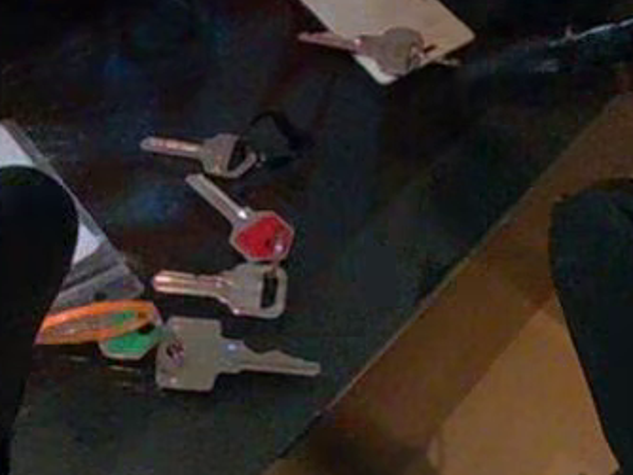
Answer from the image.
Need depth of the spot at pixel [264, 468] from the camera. Roughly 25.6 centimetres.
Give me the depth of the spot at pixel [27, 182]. Roughly 8.7 centimetres.
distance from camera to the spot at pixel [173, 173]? Depth: 30.5 centimetres.
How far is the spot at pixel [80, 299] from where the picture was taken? It's roughly 25.7 centimetres from the lens.
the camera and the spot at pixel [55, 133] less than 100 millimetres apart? nope
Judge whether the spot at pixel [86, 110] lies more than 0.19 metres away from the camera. yep
